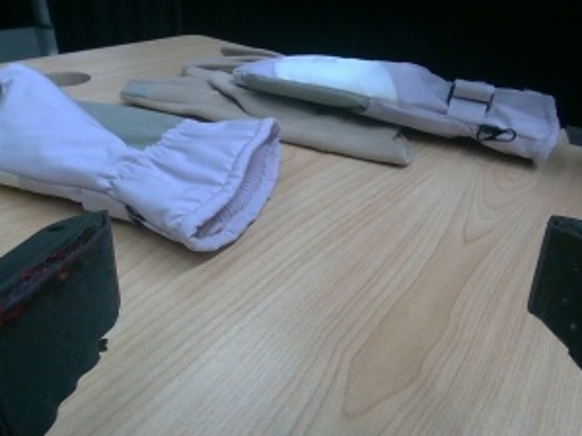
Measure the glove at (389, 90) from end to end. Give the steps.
Real span ≈ 22.6 cm
Endpoints: (265, 59), (558, 132)
Apparent span = √((558 - 265)² + (132 - 59)²) = 302 px
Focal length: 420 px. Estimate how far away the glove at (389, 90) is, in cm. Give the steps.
Distance from the camera = focal length · real span / apparent span = 420 · 22.6 / 302 = 31.4 cm
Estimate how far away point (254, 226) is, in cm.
22.6
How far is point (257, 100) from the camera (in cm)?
34.1
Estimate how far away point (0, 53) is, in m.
1.108
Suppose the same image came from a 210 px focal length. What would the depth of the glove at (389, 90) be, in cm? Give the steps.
Distance from the camera = focal length · real span / apparent span = 210 · 22.6 / 302 = 15.7 cm
